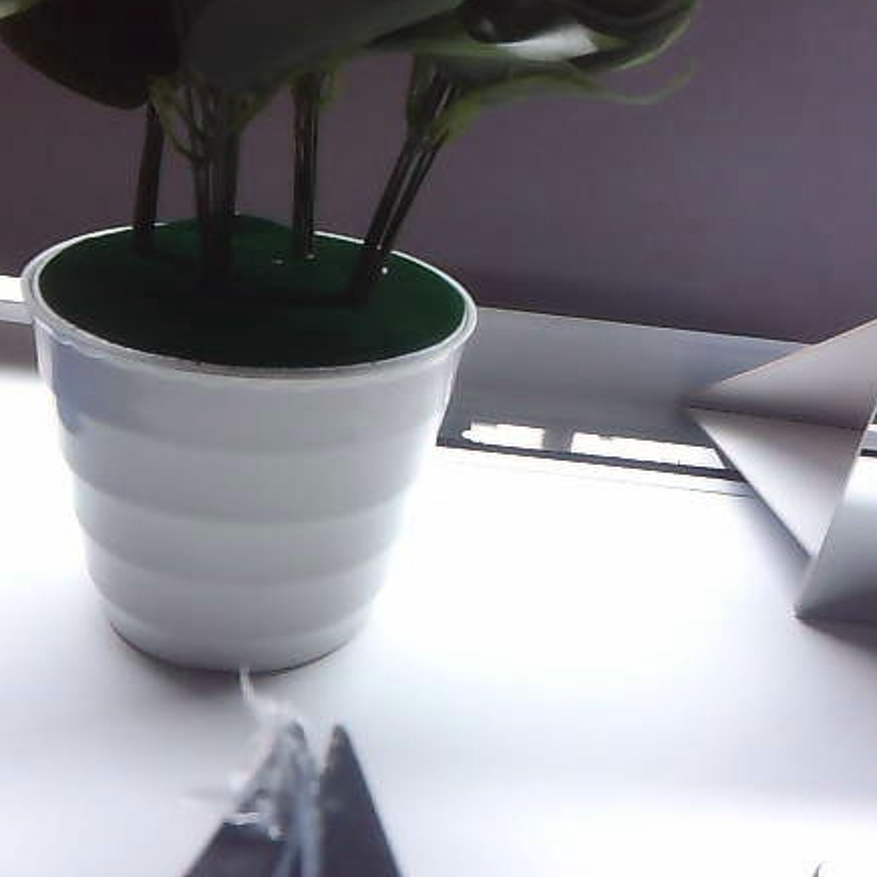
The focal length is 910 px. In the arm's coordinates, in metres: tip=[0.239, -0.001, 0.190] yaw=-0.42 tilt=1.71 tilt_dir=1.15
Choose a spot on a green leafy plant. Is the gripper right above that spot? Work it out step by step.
Green leafy plant: at (190, 17)
Going straight down, the gripper lands: below the image
Gap right in the image ~ -0.052 m
Gap up in the image ~ 0.180 m
Image right, in the arm's axes = (cos(yaw), sin(yaw)) = (cos(-0.42), sin(-0.42)) = (0.913, -0.408)
Image up, in the arm's axes = (-sin(yaw), cos(yaw)) = (0.408, 0.913)
Move = gap right * image right + gap up * image up = -0.052 * (0.913, -0.408) + 0.180 * (0.408, 0.913) = (0.026, 0.186) m
Goal = tip + move = (0.239, -0.001) + (0.026, 0.186) = (0.265, 0.185) m
Length of the move = sqrt(0.026**2 + 0.186**2) = 0.188 m
Lined up (within 0.02 m)? 0.188 >= 0.02, so no
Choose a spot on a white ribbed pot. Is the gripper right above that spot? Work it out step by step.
White ribbed pot: at (244, 489)
Going straight down, the gripper lands: below the image
Gap right in the image ~ -0.036 m
Gap up in the image ~ 0.186 m
Image right, in the arm's axes = (cos(yaw), sin(yaw)) = (cos(-0.42), sin(-0.42)) = (0.913, -0.408)
Image up, in the arm's axes = (-sin(yaw), cos(yaw)) = (0.408, 0.913)
Move = gap right * image right + gap up * image up = -0.036 * (0.913, -0.408) + 0.186 * (0.408, 0.913) = (0.043, 0.185) m
Goal = tip + move = (0.239, -0.001) + (0.043, 0.185) = (0.282, 0.184) m
Length of the move = sqrt(0.043**2 + 0.185**2) = 0.190 m
Lined up (within 0.02 m)? 0.190 >= 0.02, so no
